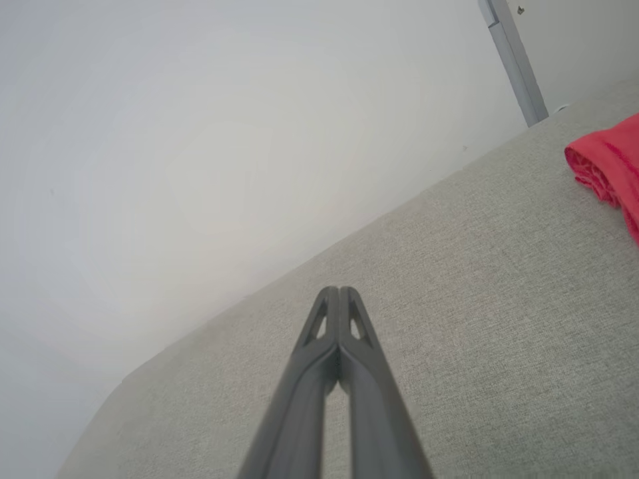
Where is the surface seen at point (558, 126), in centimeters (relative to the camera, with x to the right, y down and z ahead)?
(24.7, -11.7, 32.3)

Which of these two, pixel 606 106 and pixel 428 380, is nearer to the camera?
pixel 428 380

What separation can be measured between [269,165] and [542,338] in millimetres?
410

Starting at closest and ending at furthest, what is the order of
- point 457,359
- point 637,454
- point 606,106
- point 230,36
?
point 637,454, point 457,359, point 606,106, point 230,36

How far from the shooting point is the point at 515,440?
16.1cm

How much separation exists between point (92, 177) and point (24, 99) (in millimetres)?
123

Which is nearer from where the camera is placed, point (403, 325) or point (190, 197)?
point (403, 325)

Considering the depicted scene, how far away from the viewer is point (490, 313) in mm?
216

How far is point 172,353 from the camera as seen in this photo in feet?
1.894

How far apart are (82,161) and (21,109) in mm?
94

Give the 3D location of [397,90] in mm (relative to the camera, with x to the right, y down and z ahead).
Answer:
(112, -214, 464)

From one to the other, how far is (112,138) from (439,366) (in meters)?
0.495

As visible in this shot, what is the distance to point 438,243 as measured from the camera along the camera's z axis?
0.305 meters

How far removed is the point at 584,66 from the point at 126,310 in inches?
33.24

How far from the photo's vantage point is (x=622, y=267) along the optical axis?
0.593ft

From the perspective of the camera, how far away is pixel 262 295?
0.495m

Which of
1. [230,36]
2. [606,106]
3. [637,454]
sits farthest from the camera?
[230,36]

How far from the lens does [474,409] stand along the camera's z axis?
183mm

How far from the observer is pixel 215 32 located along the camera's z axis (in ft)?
1.366

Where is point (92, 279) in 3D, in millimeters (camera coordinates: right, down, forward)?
(-378, 66, 558)

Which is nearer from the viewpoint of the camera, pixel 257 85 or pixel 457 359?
pixel 457 359

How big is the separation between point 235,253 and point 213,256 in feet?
0.115

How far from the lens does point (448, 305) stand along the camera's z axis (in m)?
0.243
